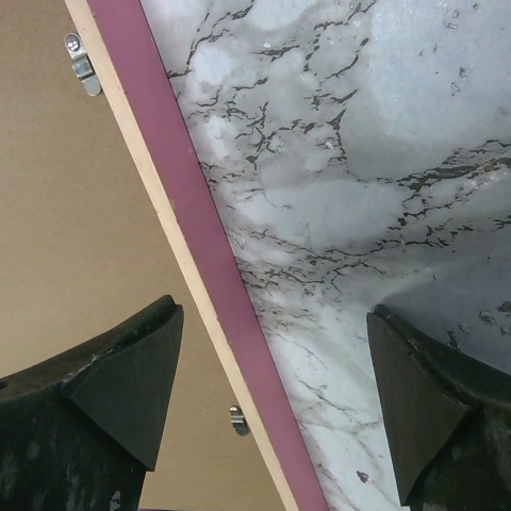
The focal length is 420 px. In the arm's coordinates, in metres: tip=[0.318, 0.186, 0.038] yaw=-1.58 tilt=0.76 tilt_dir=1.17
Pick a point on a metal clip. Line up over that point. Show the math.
Metal clip: at (81, 64)
Going straight down, the gripper lands at: (316, 280)
Gap right in the image ≈ -0.126 m
Gap up in the image ≈ 0.069 m
Image right, in the arm's axes = (cos(yaw), sin(yaw)) = (cos(-1.58), sin(-1.58)) = (-0.009, -1.000)
Image up, in the arm's axes = (-sin(yaw), cos(yaw)) = (1.000, -0.009)
Move = gap right × image right + gap up × image up = -0.126 × (-0.009, -1.000) + 0.069 × (1.000, -0.009) = (0.070, 0.125) m
New position = tip + move = (0.318, 0.186) + (0.070, 0.125) = (0.388, 0.311) m
Length of the move = √(0.070² + 0.125²) = 0.143 m
Lined up before moving (within 0.02 m)? 0.143 ≥ 0.02, so no
